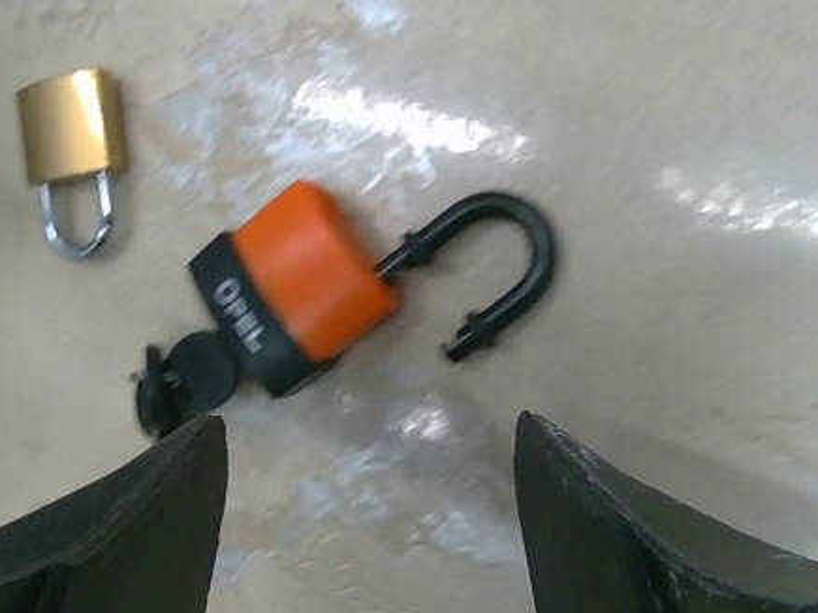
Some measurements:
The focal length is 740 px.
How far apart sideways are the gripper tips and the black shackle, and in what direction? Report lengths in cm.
2.8 cm to the right
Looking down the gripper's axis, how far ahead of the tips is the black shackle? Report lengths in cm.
approximately 3.9 cm
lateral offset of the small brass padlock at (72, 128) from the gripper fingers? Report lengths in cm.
9.3 cm to the left
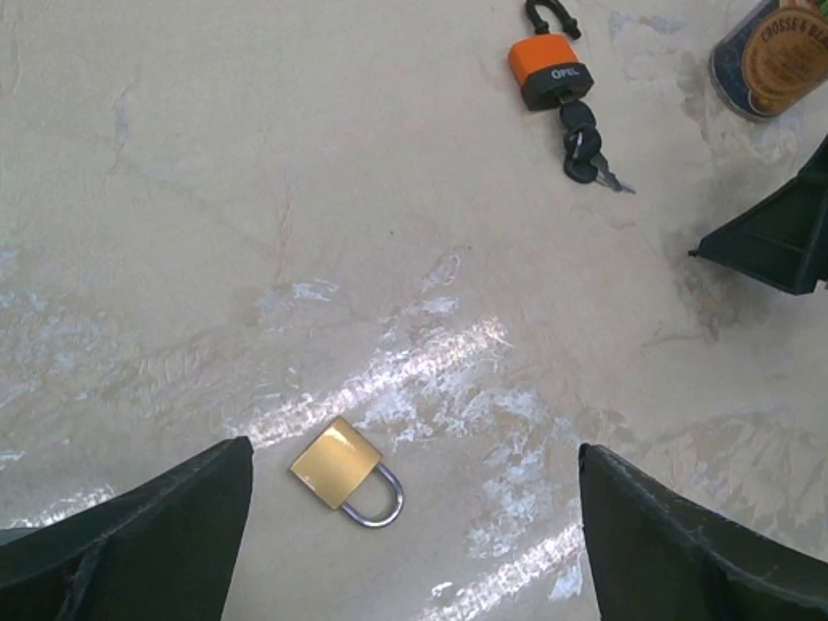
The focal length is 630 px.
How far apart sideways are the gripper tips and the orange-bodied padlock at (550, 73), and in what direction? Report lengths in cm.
7.5 cm to the right
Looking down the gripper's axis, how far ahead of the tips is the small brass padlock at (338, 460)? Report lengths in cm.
approximately 8.6 cm
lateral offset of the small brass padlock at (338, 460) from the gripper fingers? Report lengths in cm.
4.5 cm to the left
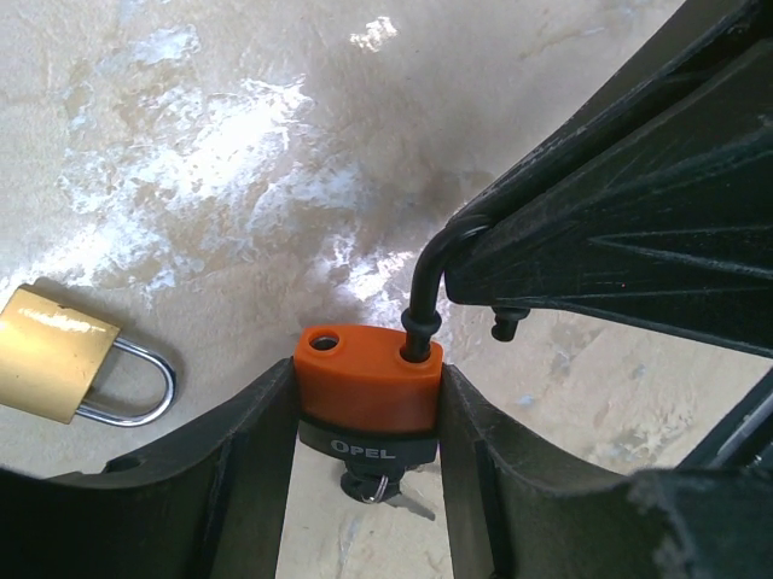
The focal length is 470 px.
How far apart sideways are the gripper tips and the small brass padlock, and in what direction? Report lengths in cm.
9.8 cm to the left
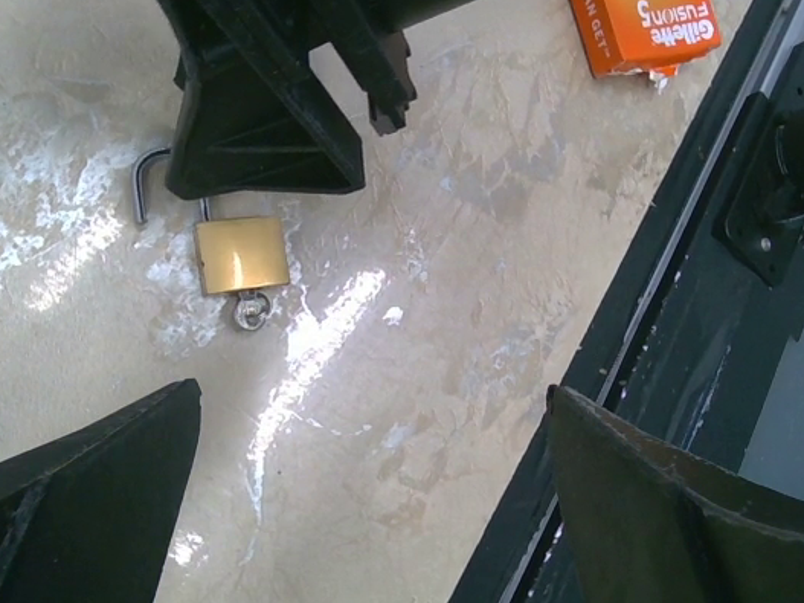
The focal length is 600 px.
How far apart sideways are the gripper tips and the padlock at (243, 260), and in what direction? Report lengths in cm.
5.9 cm to the left
